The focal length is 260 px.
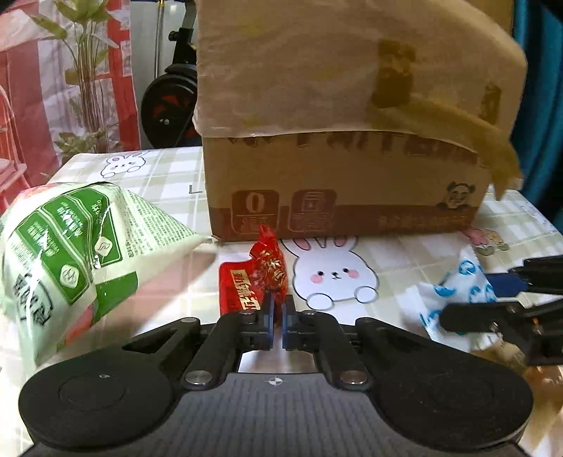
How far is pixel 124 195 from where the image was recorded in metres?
0.154

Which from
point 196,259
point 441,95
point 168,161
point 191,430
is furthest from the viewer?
point 168,161

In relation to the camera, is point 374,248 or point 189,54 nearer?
point 374,248

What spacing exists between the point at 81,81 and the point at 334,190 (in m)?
0.813

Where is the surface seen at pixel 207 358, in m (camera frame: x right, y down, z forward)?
(-0.020, 0.035, 0.067)

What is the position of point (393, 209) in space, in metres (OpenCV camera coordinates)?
(0.099, -0.022, 0.208)

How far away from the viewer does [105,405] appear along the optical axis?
40mm

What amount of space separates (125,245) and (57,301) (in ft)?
0.185

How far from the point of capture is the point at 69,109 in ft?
1.670

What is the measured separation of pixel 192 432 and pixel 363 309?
0.162 metres

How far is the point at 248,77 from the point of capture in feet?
0.429

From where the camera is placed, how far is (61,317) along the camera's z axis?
0.085 meters

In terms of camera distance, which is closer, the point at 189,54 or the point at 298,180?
the point at 298,180

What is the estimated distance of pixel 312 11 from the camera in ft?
0.340

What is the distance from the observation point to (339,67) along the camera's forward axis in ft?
0.420

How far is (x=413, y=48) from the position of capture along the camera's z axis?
0.394 feet

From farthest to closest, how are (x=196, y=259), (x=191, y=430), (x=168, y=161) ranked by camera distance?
(x=168, y=161) > (x=196, y=259) > (x=191, y=430)

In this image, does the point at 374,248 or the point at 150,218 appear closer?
the point at 150,218

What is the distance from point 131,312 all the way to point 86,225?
79mm

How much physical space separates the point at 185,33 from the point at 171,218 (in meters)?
1.031

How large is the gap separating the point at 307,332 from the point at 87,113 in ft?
2.853

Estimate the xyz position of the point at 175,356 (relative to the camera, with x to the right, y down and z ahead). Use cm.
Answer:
(-3.1, 3.7, 6.9)

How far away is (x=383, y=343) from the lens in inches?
2.89
